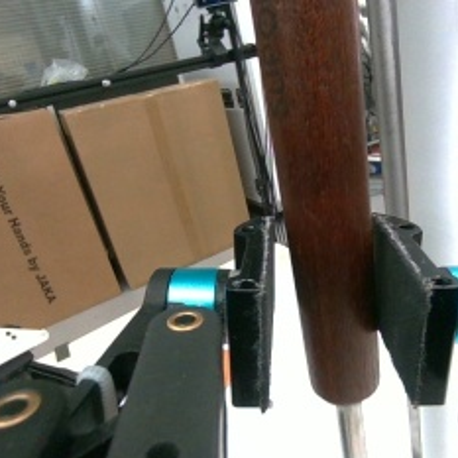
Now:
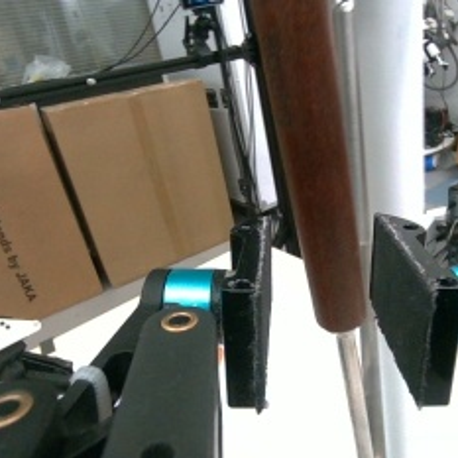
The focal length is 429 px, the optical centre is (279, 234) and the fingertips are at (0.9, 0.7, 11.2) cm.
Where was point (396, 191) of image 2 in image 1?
[444, 188]
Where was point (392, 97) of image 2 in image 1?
[441, 87]
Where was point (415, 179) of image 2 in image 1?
out of view
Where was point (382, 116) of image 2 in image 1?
[428, 109]
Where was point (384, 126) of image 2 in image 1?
[430, 120]
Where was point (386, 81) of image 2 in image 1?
[435, 70]
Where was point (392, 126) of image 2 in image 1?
[441, 120]
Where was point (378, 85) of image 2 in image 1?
[425, 75]
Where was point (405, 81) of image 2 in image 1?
[457, 69]
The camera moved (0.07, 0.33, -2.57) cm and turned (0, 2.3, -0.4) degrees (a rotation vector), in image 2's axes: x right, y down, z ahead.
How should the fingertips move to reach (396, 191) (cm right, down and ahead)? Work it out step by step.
In image 1: (444, 188)
Lens distortion: small
With the camera's turn undone = (444, 188) rotated by (0, -2.3, 0.4) degrees = (425, 190)
Shift in x = 425 - 396 = 29 px
Pixels from centre = 425 - 279 = 146 px
Depth = (focal length × move right - pixels from centre × move ahead) / shift = (429 × 0.07 - 146 × (-2.57)) / 29 = (30.03 - (-375.22)) / 29 = 405.25 / 29 = 14.0 cm
Right of the camera = (x - centre x) × depth / focal length = (396 - 279) × 14.0 / 429 = 3.8 cm
Down from the camera = (y - centre y) × depth / focal length = (191 - 234) × 14.0 / 429 = -1.4 cm
Offset = (right, down, depth) - fingertips = (3.8, -1.4, 14.0) - (0.9, 0.7, 11.2) = (2.9, -2.1, 2.8) cm
Between the fingers? no
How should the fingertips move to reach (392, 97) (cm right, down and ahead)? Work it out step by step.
In image 1: (441, 87)
Lens distortion: small
With the camera's turn undone = (441, 87) rotated by (0, -2.3, 0.4) degrees = (423, 90)
Shift in x = 423 - 392 = 31 px
Pixels from centre = 423 - 279 = 144 px
Depth = (focal length × move right - pixels from centre × move ahead) / shift = (429 × 0.07 - 144 × (-2.57)) / 31 = (30.03 - (-370.08)) / 31 = 400.11 / 31 = 12.9 cm
Right of the camera = (x - centre x) × depth / focal length = (392 - 279) × 12.9 / 429 = 3.4 cm
Down from the camera = (y - centre y) × depth / focal length = (97 - 234) × 12.9 / 429 = -4.1 cm
Offset = (right, down, depth) - fingertips = (3.4, -4.1, 12.9) - (0.9, 0.7, 11.2) = (2.5, -4.8, 1.7) cm
Between the fingers? no
